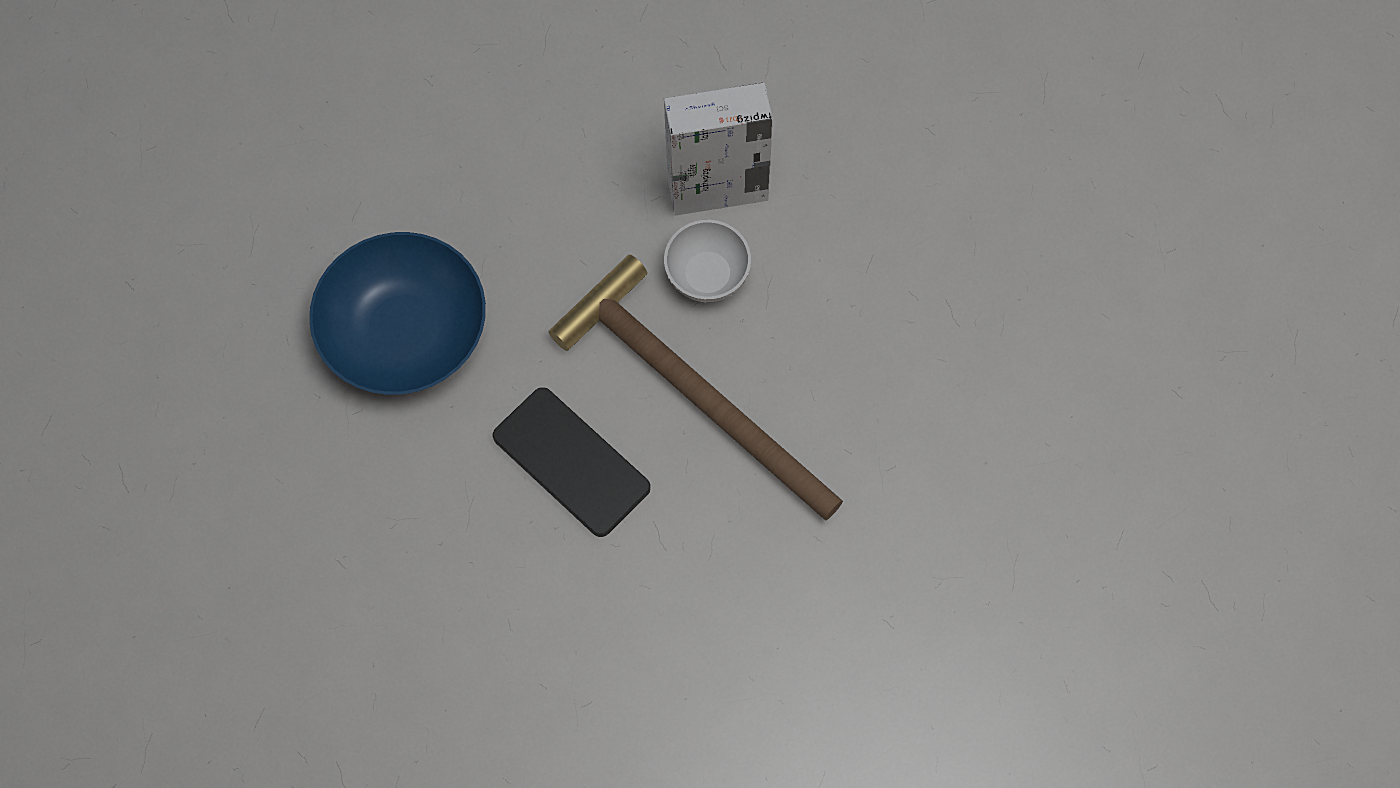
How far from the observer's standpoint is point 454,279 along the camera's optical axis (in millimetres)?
1972

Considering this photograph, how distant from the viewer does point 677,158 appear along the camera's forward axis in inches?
74.84

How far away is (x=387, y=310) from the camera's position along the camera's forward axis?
1.978m

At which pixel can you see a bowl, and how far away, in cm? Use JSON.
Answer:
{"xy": [707, 260], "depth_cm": 199.4}

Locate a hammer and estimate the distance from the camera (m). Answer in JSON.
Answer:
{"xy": [686, 380], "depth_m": 1.927}

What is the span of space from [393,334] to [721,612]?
42.0 centimetres

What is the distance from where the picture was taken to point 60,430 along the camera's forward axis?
6.369 ft

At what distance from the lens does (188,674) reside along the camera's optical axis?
1.857 m

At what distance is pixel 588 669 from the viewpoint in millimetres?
1856

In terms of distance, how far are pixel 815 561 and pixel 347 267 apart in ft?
1.747

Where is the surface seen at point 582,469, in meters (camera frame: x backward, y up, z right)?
(-1.915, -0.071, -0.111)

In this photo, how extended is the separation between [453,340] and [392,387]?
0.253ft

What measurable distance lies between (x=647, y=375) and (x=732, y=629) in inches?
10.34

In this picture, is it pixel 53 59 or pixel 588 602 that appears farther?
pixel 53 59

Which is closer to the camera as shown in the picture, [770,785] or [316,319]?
[770,785]

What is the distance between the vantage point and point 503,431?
192.9 cm

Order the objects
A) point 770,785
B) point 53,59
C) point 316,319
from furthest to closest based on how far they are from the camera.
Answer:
point 53,59 → point 316,319 → point 770,785

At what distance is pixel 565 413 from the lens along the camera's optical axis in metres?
1.935

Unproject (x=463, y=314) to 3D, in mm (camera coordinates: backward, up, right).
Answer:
(-1965, 77, -228)
